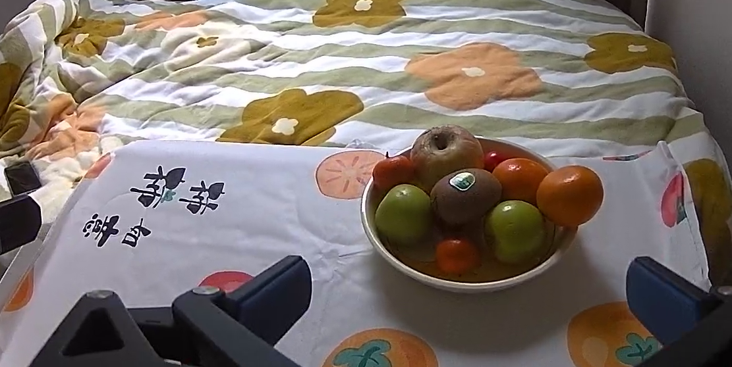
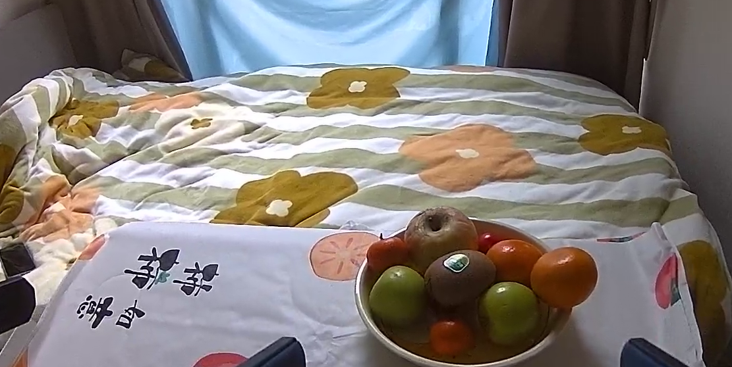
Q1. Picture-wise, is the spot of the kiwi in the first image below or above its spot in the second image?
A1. above

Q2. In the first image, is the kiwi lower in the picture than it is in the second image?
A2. no

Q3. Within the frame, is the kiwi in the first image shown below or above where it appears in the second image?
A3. above

